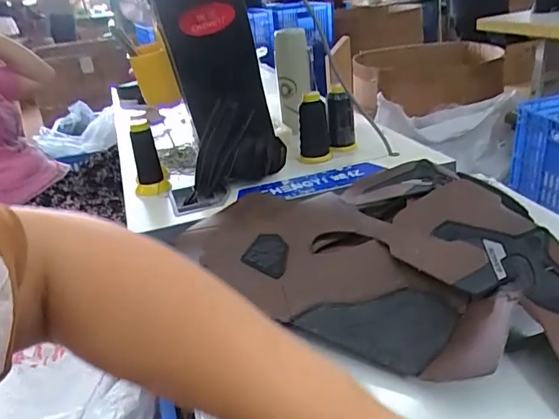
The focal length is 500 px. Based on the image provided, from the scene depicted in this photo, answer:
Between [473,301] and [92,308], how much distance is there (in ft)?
1.102

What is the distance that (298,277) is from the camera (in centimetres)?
54.8

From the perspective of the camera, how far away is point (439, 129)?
5.989ft

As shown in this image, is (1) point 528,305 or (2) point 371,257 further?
(2) point 371,257

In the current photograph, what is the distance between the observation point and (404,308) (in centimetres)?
48.3

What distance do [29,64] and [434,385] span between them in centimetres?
119.2

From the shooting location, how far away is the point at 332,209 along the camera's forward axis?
24.46 inches

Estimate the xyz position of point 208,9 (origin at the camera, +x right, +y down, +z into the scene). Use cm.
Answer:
(-9.8, -27.6, 68.8)

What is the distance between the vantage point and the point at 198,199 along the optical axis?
767 millimetres

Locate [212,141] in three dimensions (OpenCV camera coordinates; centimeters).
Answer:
(-11.2, -11.3, 83.0)

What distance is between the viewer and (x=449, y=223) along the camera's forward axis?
1.761 feet

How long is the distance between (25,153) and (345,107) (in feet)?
2.330

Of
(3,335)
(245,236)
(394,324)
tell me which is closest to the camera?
(3,335)

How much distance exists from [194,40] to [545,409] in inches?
27.13

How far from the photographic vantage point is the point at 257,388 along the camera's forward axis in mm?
244

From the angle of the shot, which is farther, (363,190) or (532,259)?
(363,190)

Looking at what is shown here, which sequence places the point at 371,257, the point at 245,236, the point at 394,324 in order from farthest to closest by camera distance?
the point at 245,236, the point at 371,257, the point at 394,324

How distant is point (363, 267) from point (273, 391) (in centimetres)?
30.4

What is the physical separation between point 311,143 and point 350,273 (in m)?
0.371

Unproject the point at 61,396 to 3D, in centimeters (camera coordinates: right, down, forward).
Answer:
(-30.7, 26.3, 70.2)

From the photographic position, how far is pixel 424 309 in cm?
47.5

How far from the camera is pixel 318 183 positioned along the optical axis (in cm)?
78.5

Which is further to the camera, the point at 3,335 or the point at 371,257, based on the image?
the point at 371,257
